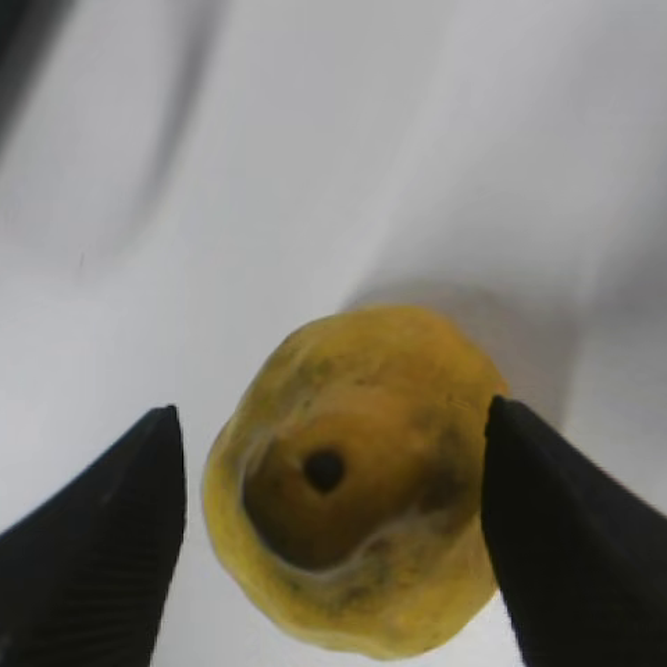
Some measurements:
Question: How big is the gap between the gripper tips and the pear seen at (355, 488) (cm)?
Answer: Around 2.3 centimetres to the pear seen at (355, 488).

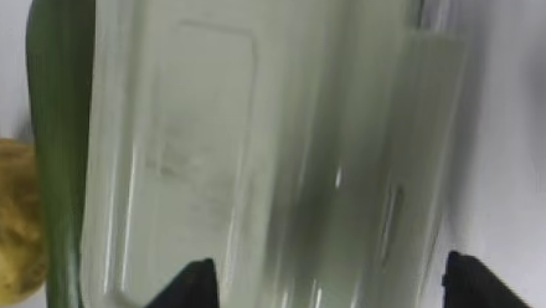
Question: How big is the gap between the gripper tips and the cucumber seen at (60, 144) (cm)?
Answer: Around 14.7 centimetres to the cucumber seen at (60, 144).

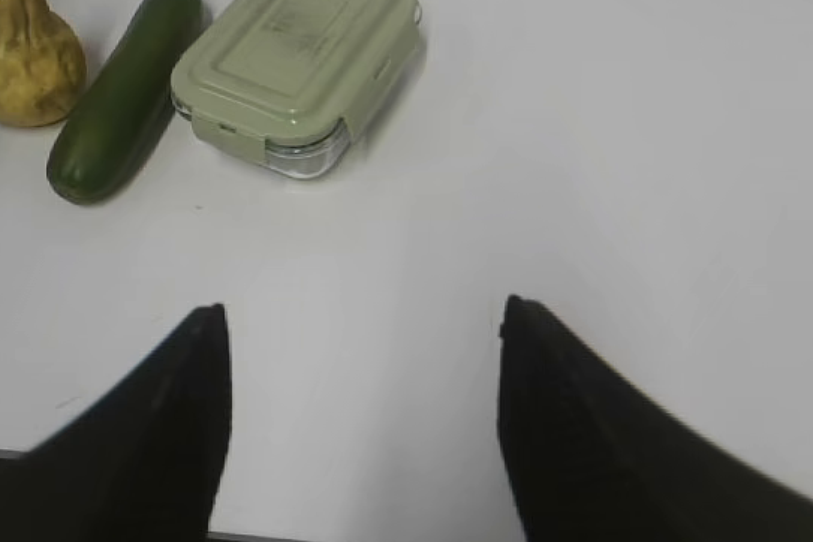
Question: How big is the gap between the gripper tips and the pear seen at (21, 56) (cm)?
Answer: Around 36.5 centimetres to the pear seen at (21, 56).

